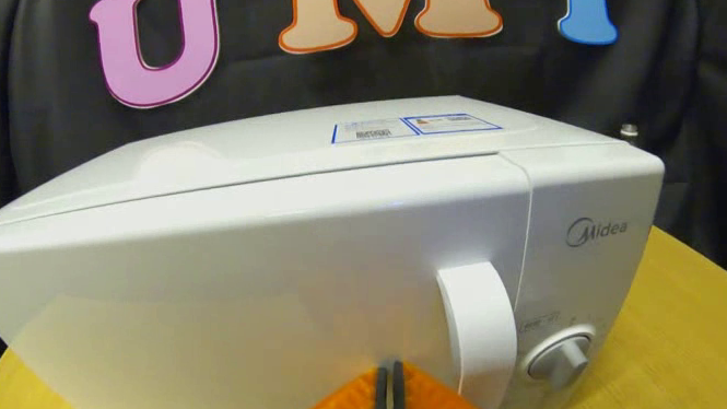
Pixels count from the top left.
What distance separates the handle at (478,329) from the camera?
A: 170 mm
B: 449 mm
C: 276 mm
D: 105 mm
D: 105 mm

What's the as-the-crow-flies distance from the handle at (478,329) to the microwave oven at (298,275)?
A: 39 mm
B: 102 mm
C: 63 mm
C: 63 mm

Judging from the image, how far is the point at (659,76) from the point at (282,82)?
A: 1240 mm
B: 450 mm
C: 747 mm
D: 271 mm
C: 747 mm

